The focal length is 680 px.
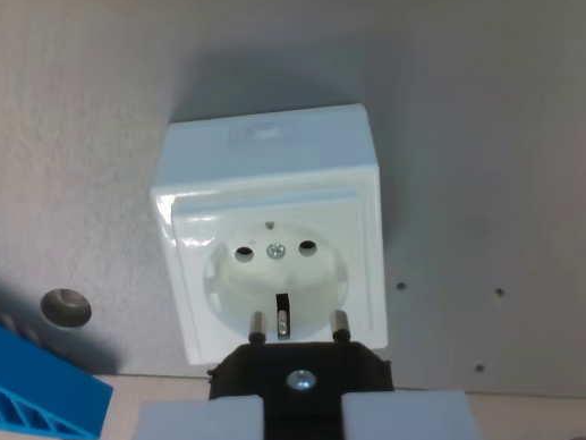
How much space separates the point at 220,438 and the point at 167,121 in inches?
5.34

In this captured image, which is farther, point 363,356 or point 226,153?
point 226,153

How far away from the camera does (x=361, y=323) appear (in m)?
0.20

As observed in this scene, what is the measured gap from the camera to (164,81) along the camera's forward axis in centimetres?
21.1

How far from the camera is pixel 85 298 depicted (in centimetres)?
25.1

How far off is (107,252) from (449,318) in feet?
0.42

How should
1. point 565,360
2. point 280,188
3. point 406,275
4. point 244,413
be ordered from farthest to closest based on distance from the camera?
point 565,360, point 406,275, point 280,188, point 244,413

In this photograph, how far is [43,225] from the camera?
0.24m

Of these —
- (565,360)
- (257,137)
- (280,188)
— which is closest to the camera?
(280,188)

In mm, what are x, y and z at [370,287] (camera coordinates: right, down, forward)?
(22, 19, 192)

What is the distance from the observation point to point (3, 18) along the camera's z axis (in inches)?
7.95

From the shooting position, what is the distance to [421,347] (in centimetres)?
26.2

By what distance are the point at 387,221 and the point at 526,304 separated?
6.4 centimetres

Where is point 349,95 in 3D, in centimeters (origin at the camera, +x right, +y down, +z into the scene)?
(1.7, -3.9, 21.3)

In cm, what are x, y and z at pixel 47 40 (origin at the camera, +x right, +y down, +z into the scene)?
(-7.3, -5.4, 20.5)

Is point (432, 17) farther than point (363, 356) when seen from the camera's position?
Yes

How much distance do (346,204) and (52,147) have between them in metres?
0.10

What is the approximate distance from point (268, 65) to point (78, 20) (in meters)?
0.06

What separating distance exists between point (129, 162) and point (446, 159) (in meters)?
0.10

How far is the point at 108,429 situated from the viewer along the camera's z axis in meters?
0.28

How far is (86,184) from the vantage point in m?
0.23

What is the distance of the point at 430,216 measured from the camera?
0.767 feet
